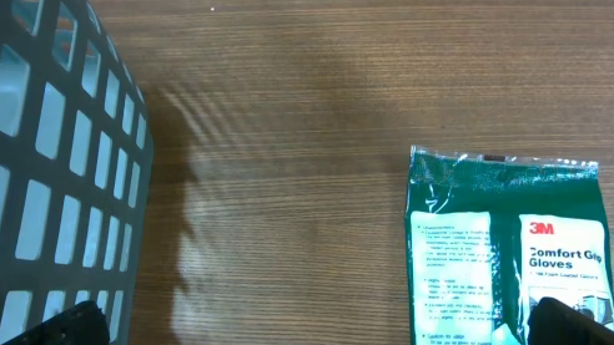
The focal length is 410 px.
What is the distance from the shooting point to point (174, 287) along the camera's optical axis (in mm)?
272

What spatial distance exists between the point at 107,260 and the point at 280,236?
0.11 metres

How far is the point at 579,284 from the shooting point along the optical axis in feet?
0.82

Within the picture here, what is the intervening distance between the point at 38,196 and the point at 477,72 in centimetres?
29.5

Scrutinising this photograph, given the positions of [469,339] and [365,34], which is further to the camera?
[365,34]

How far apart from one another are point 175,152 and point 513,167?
245mm

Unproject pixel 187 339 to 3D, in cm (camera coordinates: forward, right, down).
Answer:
(26.2, -7.7, 10.9)

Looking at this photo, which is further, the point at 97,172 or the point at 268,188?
the point at 268,188

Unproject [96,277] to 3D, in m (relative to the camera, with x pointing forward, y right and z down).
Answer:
(0.192, -0.099, 0.050)

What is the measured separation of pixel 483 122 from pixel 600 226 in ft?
0.34

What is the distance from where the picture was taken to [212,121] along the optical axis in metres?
0.31

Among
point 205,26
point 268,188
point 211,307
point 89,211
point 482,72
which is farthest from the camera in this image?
point 205,26

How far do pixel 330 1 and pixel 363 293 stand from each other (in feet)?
0.76

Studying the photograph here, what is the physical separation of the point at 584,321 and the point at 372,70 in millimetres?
264

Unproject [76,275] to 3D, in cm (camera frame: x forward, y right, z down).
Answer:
(17.3, -9.8, 4.4)

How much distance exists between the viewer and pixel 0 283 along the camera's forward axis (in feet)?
0.42

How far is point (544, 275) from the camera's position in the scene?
0.826 ft

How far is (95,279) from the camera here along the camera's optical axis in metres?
0.19

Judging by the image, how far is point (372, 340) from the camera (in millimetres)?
258

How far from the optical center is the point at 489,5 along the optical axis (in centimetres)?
32.9

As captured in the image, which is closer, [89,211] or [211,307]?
[89,211]

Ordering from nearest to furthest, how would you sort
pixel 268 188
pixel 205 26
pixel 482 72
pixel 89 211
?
pixel 89 211, pixel 268 188, pixel 482 72, pixel 205 26

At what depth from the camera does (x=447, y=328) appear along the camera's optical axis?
0.806 ft
